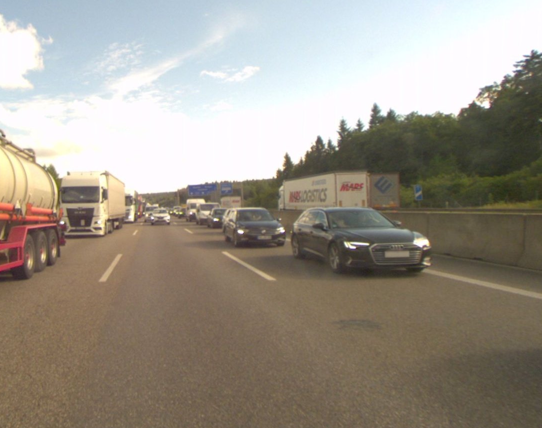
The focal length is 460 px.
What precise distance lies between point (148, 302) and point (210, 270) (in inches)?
158

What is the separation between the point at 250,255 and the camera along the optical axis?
15516mm

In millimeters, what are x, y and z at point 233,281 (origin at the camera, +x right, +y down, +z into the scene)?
(-953, 1514, 10338)

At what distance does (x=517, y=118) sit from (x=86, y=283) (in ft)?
295

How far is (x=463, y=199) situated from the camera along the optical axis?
200 feet

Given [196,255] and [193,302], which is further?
[196,255]

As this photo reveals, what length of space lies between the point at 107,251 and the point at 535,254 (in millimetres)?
12884

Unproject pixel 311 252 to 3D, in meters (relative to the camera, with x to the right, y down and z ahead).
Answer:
(0.81, 0.99, 12.32)

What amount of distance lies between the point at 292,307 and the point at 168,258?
787 centimetres

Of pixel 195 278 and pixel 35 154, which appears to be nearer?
pixel 195 278

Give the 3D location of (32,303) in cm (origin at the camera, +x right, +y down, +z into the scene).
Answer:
(-441, 167, 759)

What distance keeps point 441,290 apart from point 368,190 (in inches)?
1082

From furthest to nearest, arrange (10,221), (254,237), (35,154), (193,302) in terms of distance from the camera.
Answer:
(254,237) > (35,154) > (10,221) > (193,302)

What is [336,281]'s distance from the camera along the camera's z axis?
34.3 feet

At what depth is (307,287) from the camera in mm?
9718

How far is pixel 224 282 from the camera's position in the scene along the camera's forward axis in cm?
1023

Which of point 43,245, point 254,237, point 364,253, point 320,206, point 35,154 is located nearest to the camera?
point 364,253

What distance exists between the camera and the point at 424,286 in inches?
394

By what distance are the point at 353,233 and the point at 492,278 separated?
2.78 m

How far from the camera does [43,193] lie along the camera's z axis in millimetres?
11530

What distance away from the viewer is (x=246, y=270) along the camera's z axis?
11.9m

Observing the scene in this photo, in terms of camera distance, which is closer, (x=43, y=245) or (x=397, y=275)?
(x=397, y=275)

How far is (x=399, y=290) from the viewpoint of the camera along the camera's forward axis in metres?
9.65
